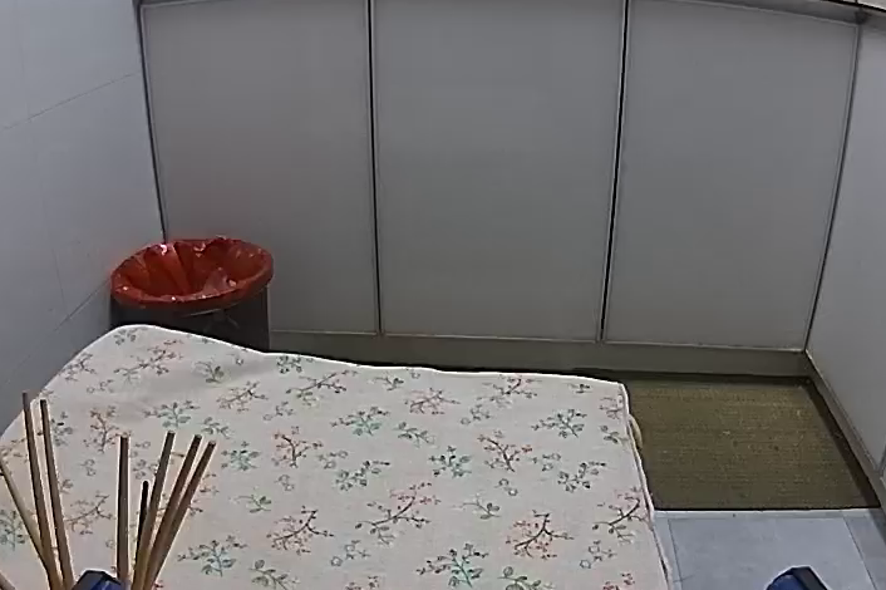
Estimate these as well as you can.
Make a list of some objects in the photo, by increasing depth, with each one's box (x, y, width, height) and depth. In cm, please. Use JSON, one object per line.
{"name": "trash can", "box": [110, 237, 164, 113], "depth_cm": 120.2}
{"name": "green floor mat", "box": [622, 377, 254, 133], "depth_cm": 124.6}

